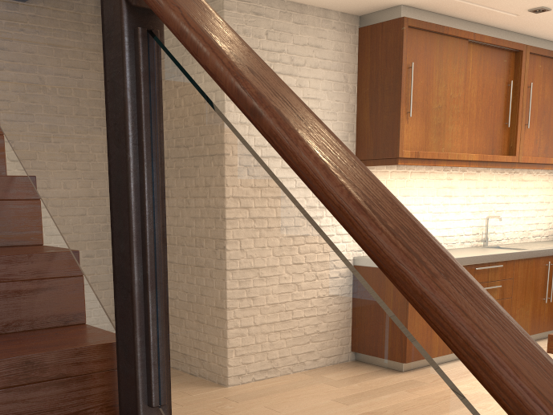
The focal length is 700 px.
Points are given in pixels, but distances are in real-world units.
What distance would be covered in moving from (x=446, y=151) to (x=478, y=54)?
915mm

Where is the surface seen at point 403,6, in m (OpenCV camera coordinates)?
(0.94, -1.46, 5.62)

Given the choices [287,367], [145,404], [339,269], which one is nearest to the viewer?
[339,269]

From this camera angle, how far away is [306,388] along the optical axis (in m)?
1.05

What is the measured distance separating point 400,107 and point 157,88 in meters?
4.43

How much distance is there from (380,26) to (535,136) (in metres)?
2.13

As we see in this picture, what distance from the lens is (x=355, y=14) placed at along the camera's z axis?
5.87 metres

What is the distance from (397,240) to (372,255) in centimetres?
4

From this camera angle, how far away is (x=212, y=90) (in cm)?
519

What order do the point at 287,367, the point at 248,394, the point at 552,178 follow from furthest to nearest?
the point at 552,178
the point at 248,394
the point at 287,367

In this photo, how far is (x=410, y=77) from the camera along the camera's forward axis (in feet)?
18.7

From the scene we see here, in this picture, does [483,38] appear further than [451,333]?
Yes

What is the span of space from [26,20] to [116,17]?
0.54 m

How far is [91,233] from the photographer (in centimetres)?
160

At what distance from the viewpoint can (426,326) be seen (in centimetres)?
567

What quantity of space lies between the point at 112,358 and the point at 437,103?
482 centimetres

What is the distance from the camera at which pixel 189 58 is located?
5.41 metres

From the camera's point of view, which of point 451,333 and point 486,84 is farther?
point 486,84

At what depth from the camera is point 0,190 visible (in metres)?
1.89

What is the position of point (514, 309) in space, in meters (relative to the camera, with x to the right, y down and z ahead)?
(2.21, 0.94, 6.51)

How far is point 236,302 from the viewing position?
3.89ft

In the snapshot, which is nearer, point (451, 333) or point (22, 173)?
point (451, 333)

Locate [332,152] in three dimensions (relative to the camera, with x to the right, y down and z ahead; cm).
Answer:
(8, -7, 101)
